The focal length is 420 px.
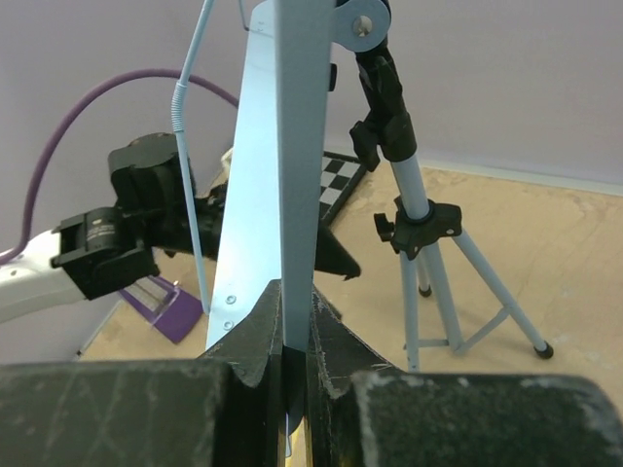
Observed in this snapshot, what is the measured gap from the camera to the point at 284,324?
0.321 ft

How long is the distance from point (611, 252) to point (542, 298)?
0.116 m

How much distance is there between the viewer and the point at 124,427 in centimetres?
3.0

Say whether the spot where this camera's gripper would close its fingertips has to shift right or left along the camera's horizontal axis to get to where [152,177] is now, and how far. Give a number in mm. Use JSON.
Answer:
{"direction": "left", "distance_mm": 131}

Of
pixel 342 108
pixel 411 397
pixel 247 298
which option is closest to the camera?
pixel 411 397

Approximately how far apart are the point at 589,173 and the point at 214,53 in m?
0.764

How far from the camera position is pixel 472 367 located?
0.573 m

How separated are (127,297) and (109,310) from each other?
28.2 cm

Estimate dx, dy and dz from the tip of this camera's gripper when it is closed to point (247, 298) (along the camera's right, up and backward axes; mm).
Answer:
(-21, 0, -32)

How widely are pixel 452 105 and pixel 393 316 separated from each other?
1.187 feet

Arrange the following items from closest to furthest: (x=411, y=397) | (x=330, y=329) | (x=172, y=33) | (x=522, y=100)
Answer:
(x=411, y=397) → (x=330, y=329) → (x=522, y=100) → (x=172, y=33)

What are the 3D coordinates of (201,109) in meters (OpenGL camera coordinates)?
(-0.270, 0.304, -1.030)

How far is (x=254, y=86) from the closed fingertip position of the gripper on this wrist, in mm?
158

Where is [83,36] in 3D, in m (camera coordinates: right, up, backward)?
(-0.429, 0.370, -0.778)

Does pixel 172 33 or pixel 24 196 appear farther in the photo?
pixel 172 33

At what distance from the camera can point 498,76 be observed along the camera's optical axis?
628 mm

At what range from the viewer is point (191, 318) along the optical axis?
781mm

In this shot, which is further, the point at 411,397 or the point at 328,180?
the point at 328,180

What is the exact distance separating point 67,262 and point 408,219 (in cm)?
31.7

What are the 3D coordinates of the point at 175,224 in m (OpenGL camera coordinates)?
(-0.131, 0.009, -0.402)

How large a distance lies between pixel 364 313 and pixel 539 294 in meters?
0.252

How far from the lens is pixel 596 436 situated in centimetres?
3.1

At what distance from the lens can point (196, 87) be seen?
39.48 inches

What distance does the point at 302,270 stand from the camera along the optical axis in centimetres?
8.7

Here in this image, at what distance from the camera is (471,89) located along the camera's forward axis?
0.670 metres

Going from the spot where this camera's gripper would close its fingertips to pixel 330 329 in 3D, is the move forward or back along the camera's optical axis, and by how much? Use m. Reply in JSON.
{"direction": "back", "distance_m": 0.051}

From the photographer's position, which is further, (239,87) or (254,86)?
(239,87)
